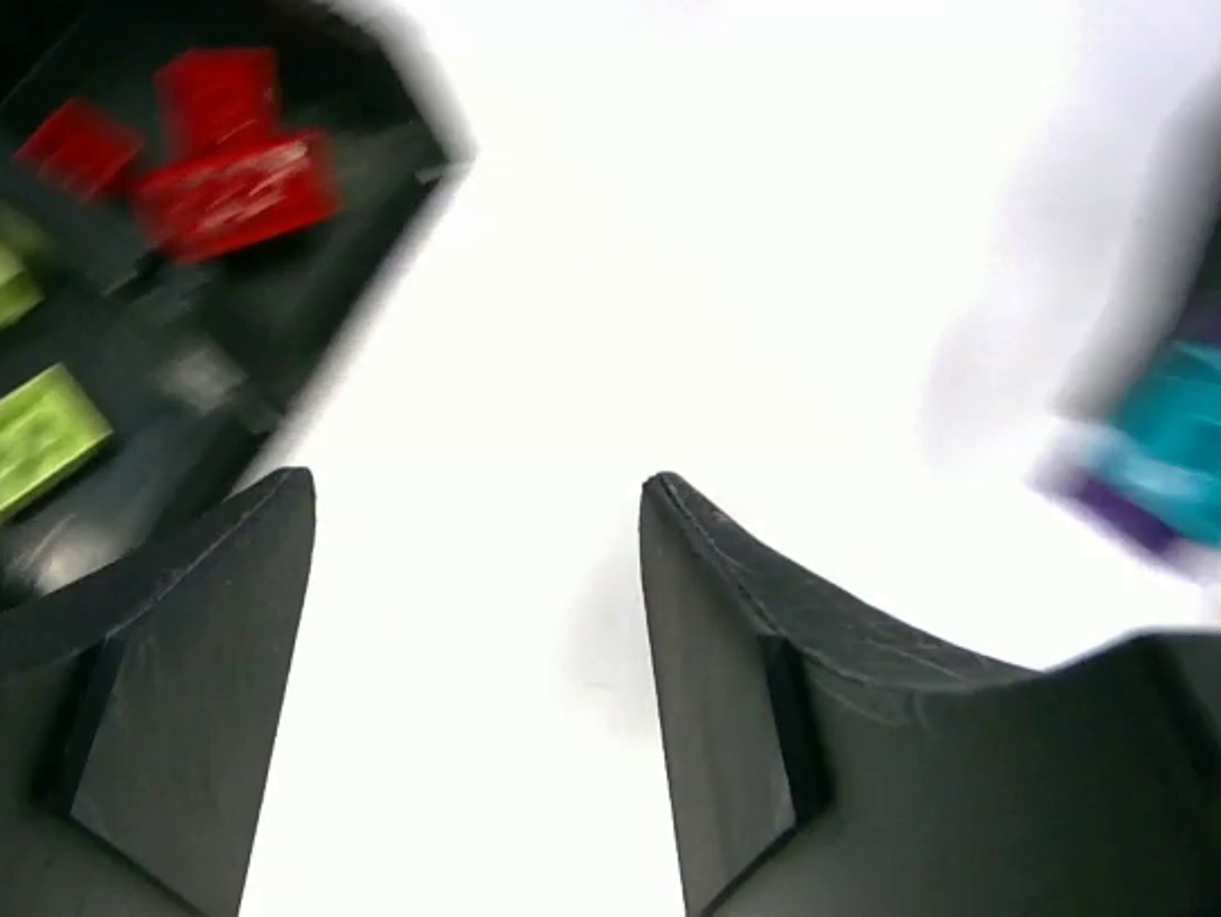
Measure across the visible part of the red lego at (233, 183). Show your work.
Real span: about 3.5 cm
Edge pixels: (222, 149), (253, 243)
Span in the image = sqrt((253 - 222)^2 + (243 - 149)^2) = 99 px
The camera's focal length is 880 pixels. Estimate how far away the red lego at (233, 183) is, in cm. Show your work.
Distance = focal length * real span / span in the image = 880 * 3.5 / 99 = 31.1 cm
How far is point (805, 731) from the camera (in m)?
0.066
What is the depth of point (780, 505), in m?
0.383
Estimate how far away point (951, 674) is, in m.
0.065
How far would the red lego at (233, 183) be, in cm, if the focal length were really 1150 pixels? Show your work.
Distance = focal length * real span / span in the image = 1150 * 3.5 / 99 = 40.7 cm
